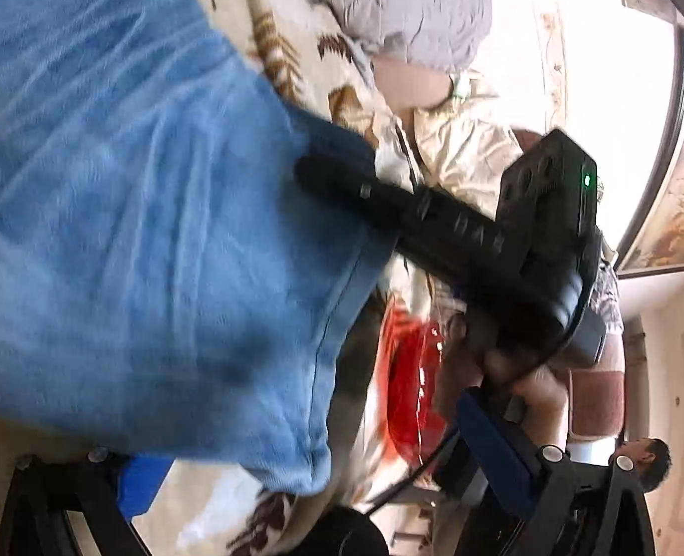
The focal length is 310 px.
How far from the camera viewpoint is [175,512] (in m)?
0.083

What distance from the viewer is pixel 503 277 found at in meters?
0.097

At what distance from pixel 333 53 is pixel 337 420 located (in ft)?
1.326

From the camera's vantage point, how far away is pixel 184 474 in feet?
0.303

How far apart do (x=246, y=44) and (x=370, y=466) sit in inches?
14.97

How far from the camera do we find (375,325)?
0.225 meters

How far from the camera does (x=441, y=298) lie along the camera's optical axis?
0.552m

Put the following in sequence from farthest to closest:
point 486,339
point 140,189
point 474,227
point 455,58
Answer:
point 455,58, point 486,339, point 474,227, point 140,189

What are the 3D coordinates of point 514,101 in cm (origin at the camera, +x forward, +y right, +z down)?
(78.6, 58.4, -60.2)

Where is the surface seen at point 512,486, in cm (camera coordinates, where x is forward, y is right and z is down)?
(6.4, 5.1, 5.9)

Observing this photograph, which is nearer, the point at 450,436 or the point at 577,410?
the point at 450,436

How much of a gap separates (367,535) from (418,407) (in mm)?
140

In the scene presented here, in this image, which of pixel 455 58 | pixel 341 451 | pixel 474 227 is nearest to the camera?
pixel 474 227

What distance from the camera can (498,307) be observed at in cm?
11.2

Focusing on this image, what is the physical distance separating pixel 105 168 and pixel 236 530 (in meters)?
0.169

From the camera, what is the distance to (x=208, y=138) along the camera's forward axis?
0.101m

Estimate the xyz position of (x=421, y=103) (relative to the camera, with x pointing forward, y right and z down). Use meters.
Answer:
(0.592, 0.182, -0.393)

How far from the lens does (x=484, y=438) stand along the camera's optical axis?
87mm

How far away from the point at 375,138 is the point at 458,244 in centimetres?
36.2

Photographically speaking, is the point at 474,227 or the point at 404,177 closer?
the point at 474,227

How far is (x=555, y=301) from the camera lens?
9.0 centimetres

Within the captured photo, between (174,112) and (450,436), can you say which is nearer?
(174,112)

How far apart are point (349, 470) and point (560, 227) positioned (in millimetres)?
232
